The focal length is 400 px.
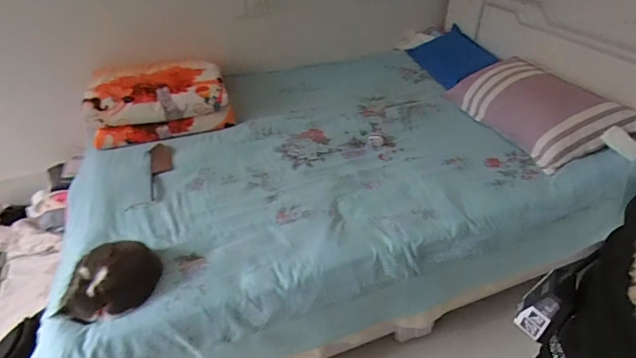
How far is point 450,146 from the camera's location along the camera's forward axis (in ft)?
5.048

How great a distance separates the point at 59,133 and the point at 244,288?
4.989ft

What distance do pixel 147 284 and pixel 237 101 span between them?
3.161 feet

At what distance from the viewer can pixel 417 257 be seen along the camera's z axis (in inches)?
45.69

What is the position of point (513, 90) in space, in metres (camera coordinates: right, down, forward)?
(0.786, -0.354, 1.570)

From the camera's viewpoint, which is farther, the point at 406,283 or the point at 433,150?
the point at 433,150

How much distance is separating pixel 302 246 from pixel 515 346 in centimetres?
84.8

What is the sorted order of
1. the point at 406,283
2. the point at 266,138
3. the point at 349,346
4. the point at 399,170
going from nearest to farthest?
the point at 406,283 → the point at 349,346 → the point at 399,170 → the point at 266,138

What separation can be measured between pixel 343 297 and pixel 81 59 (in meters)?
1.518

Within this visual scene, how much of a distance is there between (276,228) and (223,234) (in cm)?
16.3

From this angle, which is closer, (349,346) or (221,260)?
(221,260)

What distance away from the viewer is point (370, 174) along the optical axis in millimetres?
1461

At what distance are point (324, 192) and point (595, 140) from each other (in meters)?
0.950

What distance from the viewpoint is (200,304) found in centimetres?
103.9

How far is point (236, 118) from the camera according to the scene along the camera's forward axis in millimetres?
1810

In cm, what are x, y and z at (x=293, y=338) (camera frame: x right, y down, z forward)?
(-6.5, 44.0, 111.9)

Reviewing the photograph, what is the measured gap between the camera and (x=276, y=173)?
4.997 ft

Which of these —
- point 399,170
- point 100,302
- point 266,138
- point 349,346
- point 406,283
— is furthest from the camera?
point 266,138

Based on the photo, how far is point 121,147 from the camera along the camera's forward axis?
1688 mm

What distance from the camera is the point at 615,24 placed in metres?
1.379

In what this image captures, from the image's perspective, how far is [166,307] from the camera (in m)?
1.019

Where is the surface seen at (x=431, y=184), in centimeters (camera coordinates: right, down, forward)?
(39.1, 1.8, 136.4)
